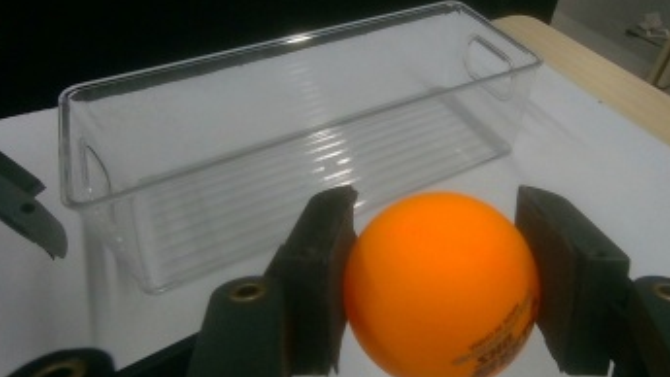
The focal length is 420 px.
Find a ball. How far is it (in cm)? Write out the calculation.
Position in the image: (439, 286)
Opposite edges: (344, 291), (540, 291)
Span in the image = 540 - 344 = 196 px
Physical span ≈ 3.8 cm
Depth = focal length × physical span / span in the image = 420 × 3.8 / 196 = 8.1 cm
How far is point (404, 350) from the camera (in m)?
0.075
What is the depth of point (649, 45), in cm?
180.0
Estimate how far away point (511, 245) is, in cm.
8.2
